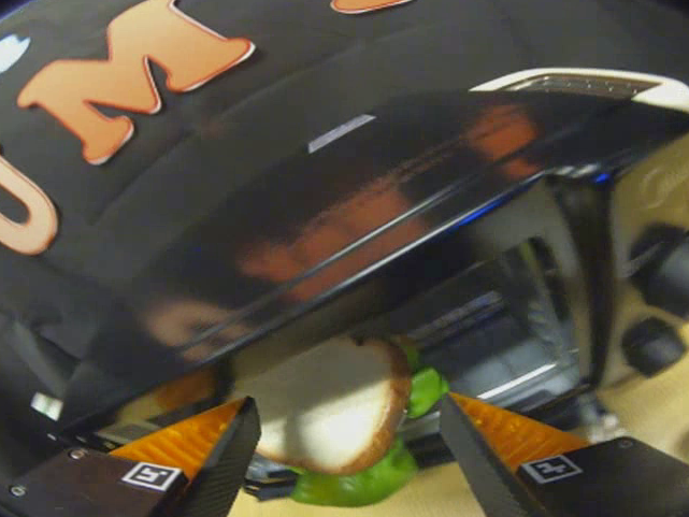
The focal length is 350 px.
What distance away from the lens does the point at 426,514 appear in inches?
6.21

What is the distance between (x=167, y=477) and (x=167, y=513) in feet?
0.044

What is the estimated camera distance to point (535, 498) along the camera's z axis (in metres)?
0.056

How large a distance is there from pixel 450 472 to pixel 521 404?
67mm

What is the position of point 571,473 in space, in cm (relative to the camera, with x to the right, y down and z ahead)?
(5.9, 6.3, 6.0)

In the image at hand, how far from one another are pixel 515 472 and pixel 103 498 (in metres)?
0.110

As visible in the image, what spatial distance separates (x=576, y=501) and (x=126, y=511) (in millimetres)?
105

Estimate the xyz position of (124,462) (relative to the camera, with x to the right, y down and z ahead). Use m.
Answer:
(-0.063, 0.064, 0.068)

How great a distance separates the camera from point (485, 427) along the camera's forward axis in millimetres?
103

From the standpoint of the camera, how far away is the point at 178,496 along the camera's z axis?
0.063m

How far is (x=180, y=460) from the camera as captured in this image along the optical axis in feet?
0.272

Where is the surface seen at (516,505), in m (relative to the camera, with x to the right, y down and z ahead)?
(0.043, 0.069, 0.058)

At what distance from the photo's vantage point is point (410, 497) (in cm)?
17.3

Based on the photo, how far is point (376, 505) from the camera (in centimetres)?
18.0

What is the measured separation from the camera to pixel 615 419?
13.2 cm

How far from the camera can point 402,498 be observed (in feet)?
0.574
